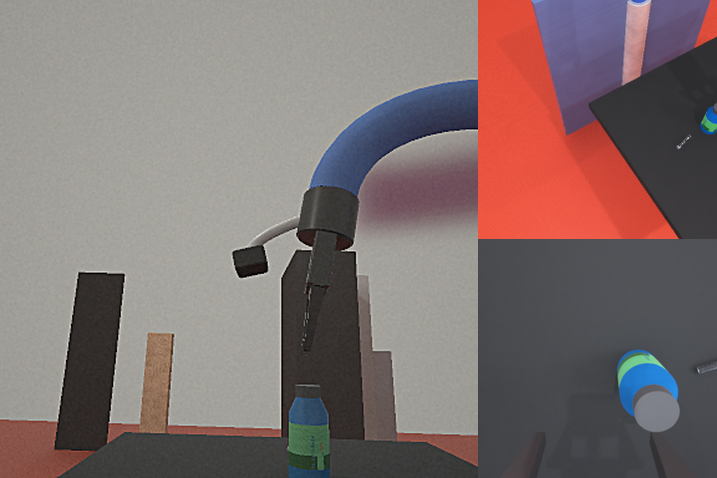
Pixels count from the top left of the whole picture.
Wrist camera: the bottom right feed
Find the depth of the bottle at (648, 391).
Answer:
142 mm.
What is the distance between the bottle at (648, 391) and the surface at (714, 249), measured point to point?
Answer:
166 mm.
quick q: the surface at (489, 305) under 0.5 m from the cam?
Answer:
Yes.
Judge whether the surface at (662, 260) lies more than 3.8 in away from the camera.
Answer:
Yes.
